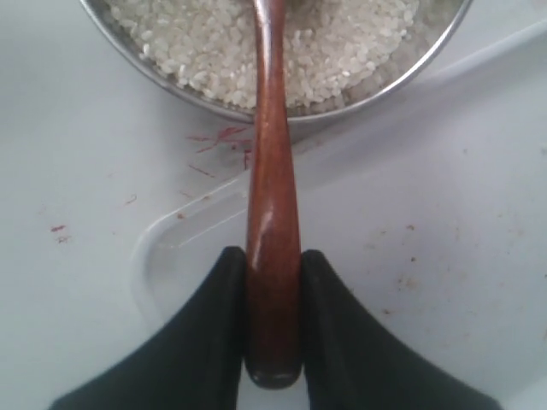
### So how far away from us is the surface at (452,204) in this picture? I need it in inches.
8.5 in.

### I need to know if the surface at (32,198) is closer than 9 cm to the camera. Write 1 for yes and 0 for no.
0

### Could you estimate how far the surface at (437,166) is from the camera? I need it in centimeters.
21.4 cm.

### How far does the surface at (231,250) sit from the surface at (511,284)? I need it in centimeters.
17.4 cm.

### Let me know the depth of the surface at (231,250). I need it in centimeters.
11.8 cm.

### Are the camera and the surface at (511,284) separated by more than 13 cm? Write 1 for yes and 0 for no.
1

